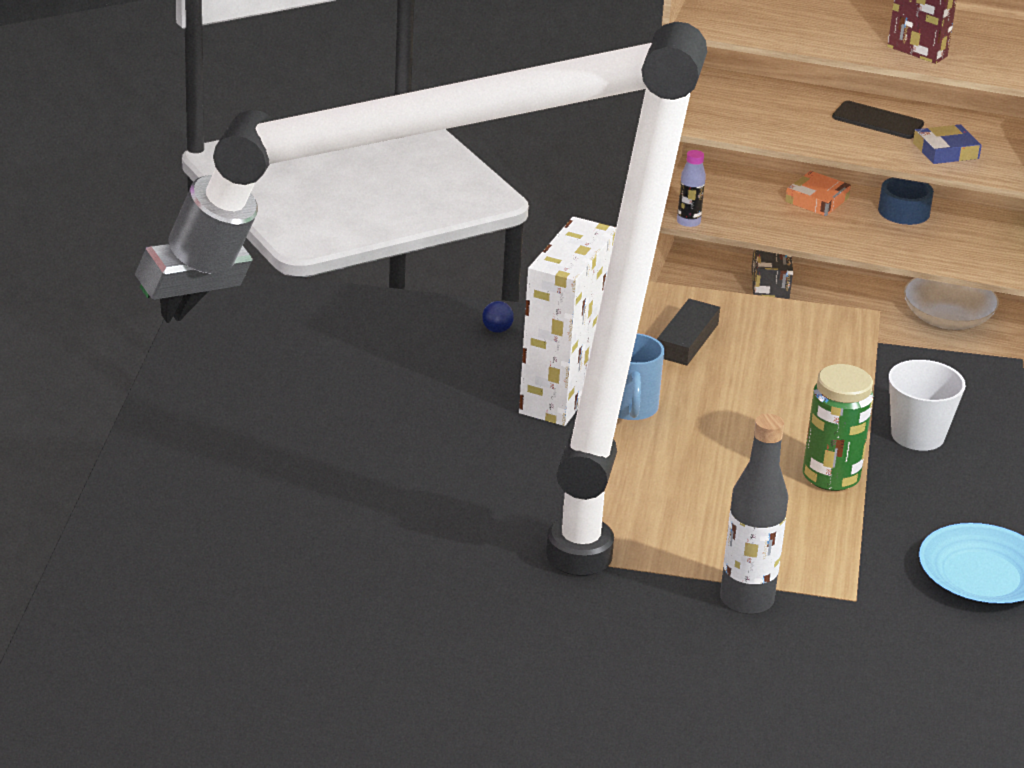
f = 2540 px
(1) How far back from the lens is the block at pixel column 689, row 331?
A) 559 cm
B) 319 cm
Solution: B) 319 cm
(2) How far away from the viewer does the box at pixel column 562, row 318 sit?
A) 297 cm
B) 443 cm
Solution: A) 297 cm
(3) camera distance: the bottle at pixel column 756, row 524 less than the point at column 925, row 342?
A) No
B) Yes
Solution: B) Yes
